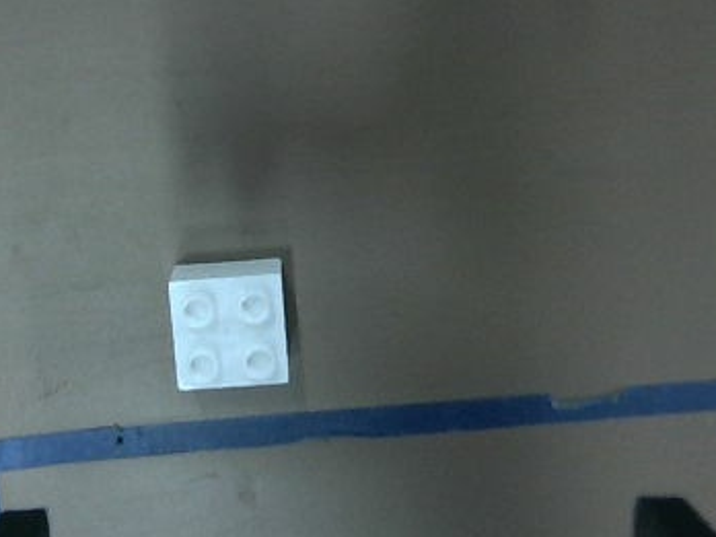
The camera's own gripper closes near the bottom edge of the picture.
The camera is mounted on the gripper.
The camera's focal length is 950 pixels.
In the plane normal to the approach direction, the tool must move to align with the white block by 0.9in to the left and 0.3in up.
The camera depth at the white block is 10.5in.
